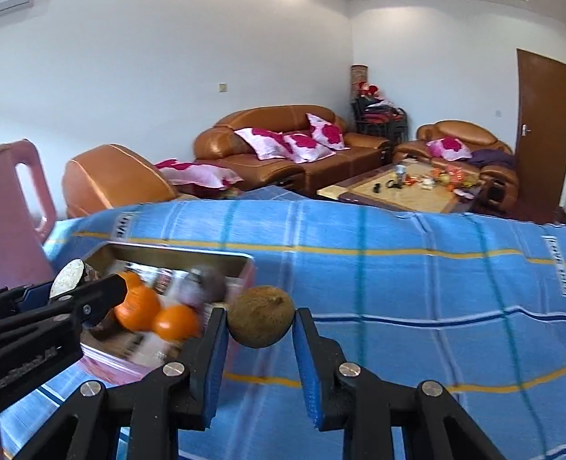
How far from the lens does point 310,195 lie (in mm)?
2224

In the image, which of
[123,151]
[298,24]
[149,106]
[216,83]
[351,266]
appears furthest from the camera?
[298,24]

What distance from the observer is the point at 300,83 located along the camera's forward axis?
3.135m

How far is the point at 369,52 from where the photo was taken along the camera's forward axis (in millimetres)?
3592

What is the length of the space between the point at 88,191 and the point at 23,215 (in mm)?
869

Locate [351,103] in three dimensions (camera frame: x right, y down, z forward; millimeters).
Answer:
(1047, -1890, 3797)

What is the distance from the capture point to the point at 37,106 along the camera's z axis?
1.291 metres

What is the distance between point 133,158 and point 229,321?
117.6 cm

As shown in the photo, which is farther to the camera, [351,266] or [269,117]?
[269,117]

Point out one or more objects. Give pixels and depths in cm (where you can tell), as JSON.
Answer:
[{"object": "tin box", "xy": [244, 269]}, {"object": "blue checked cloth", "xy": [414, 294], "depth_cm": 26.4}, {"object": "brown round fruit", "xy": [262, 322], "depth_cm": 10.9}, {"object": "cake", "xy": [67, 279], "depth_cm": 12.5}]

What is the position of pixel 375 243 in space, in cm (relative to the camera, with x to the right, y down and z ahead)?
(10.2, 1.4, 29.8)

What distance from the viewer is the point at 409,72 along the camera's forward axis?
333.5 centimetres

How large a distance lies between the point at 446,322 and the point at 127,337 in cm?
31.4

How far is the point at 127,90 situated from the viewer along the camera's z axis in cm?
180.4

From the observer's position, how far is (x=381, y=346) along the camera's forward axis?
0.219 m

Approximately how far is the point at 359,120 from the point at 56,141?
358.5cm

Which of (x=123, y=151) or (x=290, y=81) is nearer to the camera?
(x=123, y=151)

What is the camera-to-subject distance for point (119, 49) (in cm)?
161.6
